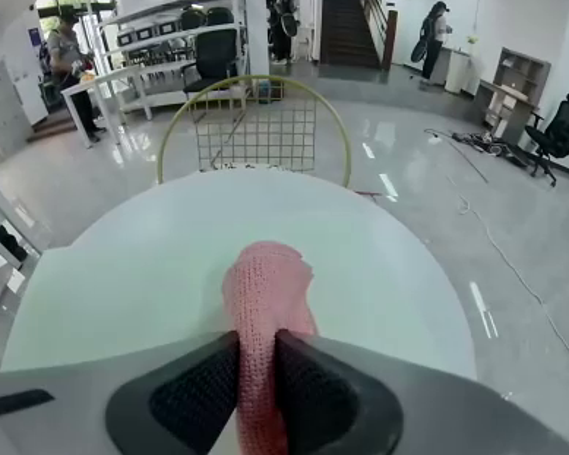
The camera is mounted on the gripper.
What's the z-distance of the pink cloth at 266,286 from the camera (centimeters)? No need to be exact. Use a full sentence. Along the camera's viewing axis, the pink cloth at 266,286 is 11 centimeters out.
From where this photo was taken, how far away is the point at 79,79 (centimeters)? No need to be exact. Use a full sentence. The point at 79,79 has a depth from the camera of 163 centimeters.
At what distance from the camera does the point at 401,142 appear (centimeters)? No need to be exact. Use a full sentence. From the viewpoint of this photo, the point at 401,142 is 202 centimeters away.
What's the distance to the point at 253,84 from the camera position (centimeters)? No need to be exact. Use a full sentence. The point at 253,84 sits 264 centimeters from the camera.
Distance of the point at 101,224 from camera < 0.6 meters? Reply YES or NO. YES
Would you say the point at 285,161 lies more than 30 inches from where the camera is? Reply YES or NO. YES
